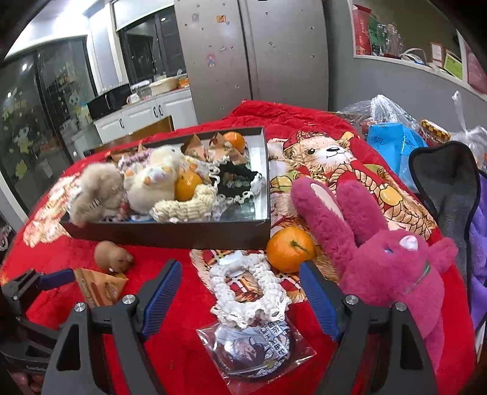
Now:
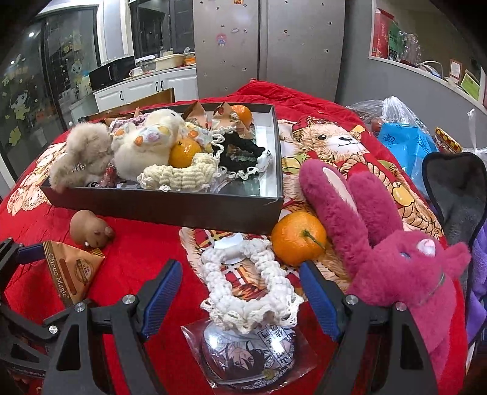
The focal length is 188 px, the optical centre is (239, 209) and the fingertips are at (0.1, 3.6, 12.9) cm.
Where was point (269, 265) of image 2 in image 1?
[263, 274]
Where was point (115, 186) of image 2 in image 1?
[130, 217]
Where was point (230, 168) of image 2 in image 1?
[227, 195]
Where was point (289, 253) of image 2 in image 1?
[281, 263]
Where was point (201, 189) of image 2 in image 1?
[204, 217]
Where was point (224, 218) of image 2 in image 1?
[225, 240]
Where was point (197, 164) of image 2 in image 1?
[198, 197]
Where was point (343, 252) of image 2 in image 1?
[332, 254]
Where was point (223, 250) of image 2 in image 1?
[227, 265]
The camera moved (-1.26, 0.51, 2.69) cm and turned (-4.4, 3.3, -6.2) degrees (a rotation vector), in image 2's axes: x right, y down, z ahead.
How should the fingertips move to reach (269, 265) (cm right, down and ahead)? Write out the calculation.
In image 1: (263, 274)
Lens distortion: small
Corrected for the turn = (263, 274) rotated by (4.4, -3.3, 6.2) degrees = (245, 260)
Disparity in x = 245 − 269 = -24 px
Pixels from centre = 245 − 239 = 6 px
Depth = (focal length × move right − pixels from centre × move ahead) / disparity = (188 × (-1.26) − 6 × 2.69) / (-24) = (-236.88 − 16.14) / (-24) = -253.02 / (-24) = 10.5 cm
Right of the camera = (x − centre x) × depth / focal length = (269 − 239) × 10.5 / 188 = 1.7 cm
Down from the camera = (y − centre y) × depth / focal length = (265 − 209) × 10.5 / 188 = 3.1 cm
Offset = (right, down, depth) − fingertips = (1.7, 3.1, 10.5) − (0.1, 3.6, 12.9) = (1.6, -0.5, -2.4) cm
If I closed now, would that point be between the fingertips? maybe
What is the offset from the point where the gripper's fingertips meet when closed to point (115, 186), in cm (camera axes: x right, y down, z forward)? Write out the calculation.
In image 1: (130, 217)
Lens distortion: too large to triangulate
Depth ≈ 17.2 cm
Right of the camera ≈ -13.6 cm
Down from the camera ≈ -2.6 cm
Offset = (right, down, depth) − fingertips = (-13.6, -2.6, 17.2) − (0.1, 3.6, 12.9) = (-13.7, -6.2, 4.3) cm
If I closed now, would that point be between the fingertips? no
